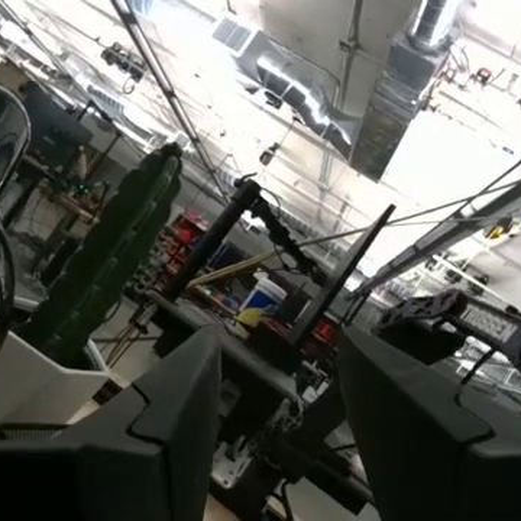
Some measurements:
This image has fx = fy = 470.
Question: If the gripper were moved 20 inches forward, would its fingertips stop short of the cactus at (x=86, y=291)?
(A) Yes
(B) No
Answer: (B)

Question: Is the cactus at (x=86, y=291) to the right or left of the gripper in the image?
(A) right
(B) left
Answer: (B)

